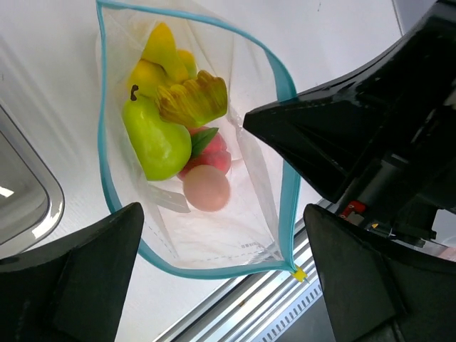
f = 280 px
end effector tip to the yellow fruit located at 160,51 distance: 0.15 m.
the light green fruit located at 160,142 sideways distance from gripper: 0.06 m to the left.
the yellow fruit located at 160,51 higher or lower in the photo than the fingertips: Higher.
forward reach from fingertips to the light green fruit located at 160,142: 0.11 m.
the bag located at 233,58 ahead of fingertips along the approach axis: 0.31 m.
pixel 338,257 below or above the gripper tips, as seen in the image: Below.
